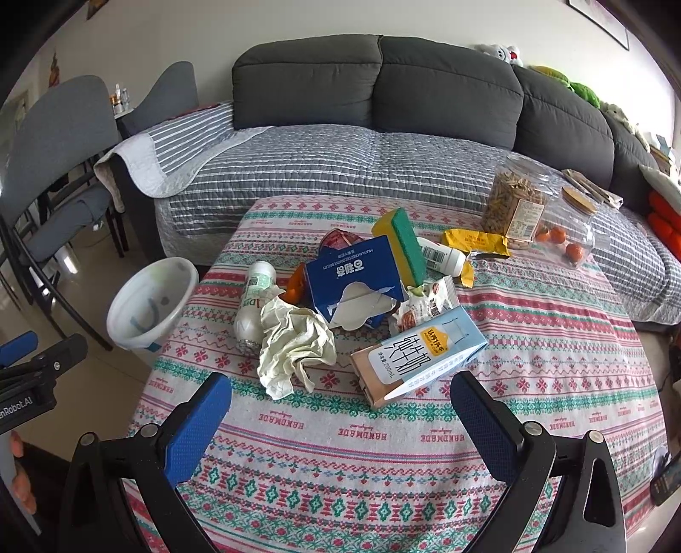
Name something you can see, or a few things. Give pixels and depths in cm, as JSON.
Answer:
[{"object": "patterned tablecloth", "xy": [532, 382], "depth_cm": 21.3}, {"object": "sponge", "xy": [404, 247], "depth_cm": 26.7}, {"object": "tissue", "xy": [294, 343], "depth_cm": 22.6}, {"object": "milk carton", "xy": [419, 355], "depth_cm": 21.1}]

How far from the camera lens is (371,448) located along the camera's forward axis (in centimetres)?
19.1

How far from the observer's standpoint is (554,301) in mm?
295

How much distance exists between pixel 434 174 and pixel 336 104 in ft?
1.817

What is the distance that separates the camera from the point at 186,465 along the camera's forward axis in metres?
0.063

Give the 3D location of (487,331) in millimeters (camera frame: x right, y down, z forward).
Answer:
(165, 37, 264)

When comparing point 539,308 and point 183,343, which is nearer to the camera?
point 183,343

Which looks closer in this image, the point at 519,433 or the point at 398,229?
the point at 519,433

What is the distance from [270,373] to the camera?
0.736ft

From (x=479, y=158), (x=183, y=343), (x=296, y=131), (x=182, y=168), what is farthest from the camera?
(x=296, y=131)

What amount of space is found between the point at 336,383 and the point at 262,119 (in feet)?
3.208

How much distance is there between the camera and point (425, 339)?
0.219 metres

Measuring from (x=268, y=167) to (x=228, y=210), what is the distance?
0.134 meters

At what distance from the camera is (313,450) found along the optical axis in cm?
19.0

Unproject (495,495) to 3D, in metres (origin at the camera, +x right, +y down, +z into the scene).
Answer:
(0.130, 0.167, 0.147)

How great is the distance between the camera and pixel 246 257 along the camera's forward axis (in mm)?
363

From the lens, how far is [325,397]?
0.742 feet

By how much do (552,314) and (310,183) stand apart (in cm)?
47.8
